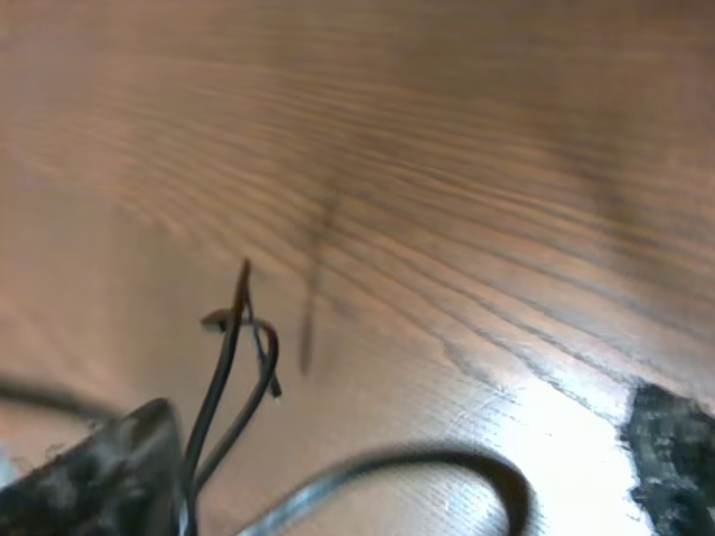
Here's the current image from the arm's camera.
Estimate the distance from the camera to point (66, 270). Report lengths in mm.

589

Estimate the distance from the camera to point (313, 419). Report lengths in mm.

329

Estimate the distance from the camera to point (443, 95). Report lengths in mm.

251

Estimate the distance from the camera to point (594, 13). Report lengths in mm.

201

